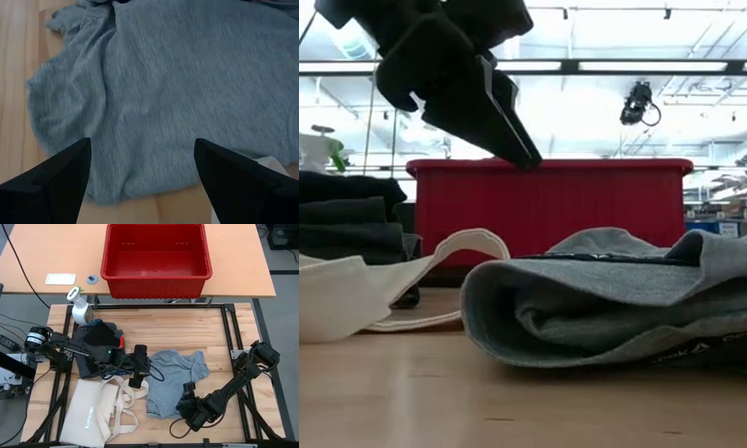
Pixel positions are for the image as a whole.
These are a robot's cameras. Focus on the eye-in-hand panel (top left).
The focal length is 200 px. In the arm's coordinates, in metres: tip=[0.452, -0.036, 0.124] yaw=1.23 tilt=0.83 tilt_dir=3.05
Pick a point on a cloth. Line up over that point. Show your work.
Cloth: pixel (176, 81)
Going straight down, the gripper lands at: (168, 178)
Gap right in the picture ~ 0.021 m
Gap up in the picture ~ 0.111 m
Picture right, in the arm's axes = (cos(yaw), sin(yaw)) = (cos(1.23), sin(1.23)) = (0.334, 0.942)
Picture up, in the arm's axes = (-sin(yaw), cos(yaw)) = (-0.942, 0.334)
Move = gap right * picture right + gap up * picture up = 0.021 * (0.334, 0.942) + 0.111 * (-0.942, 0.334) = (-0.098, 0.057) m
New position = tip + move = (0.452, -0.036) + (-0.098, 0.057) = (0.354, 0.021) m
Length of the move = sqrt((-0.098)**2 + 0.057**2) = 0.113 m
Already lined up (within 0.02 m)? 0.113 >= 0.02, so no
